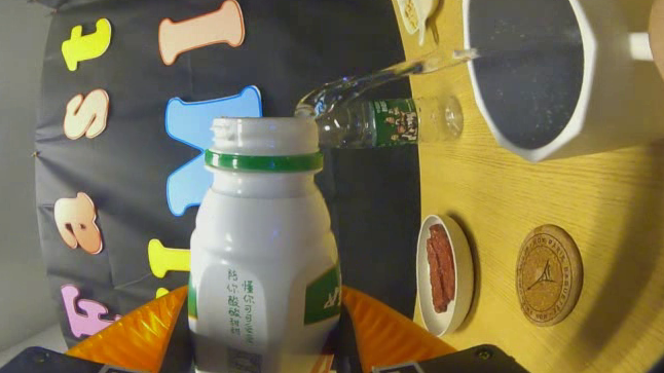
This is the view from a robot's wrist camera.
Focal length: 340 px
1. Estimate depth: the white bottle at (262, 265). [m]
0.090 meters
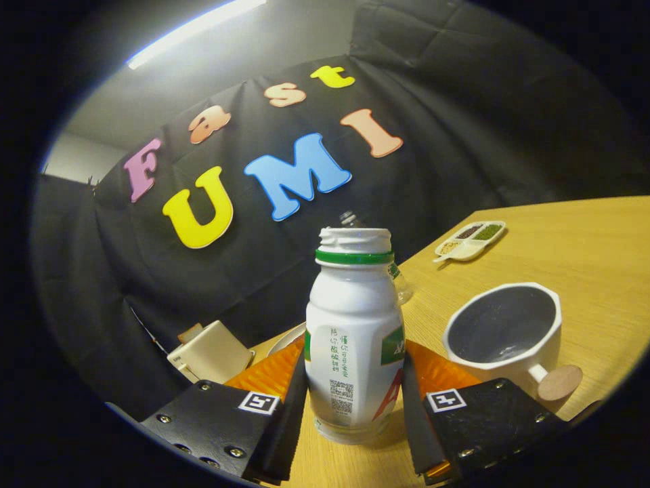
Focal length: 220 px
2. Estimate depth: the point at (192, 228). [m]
0.767 meters
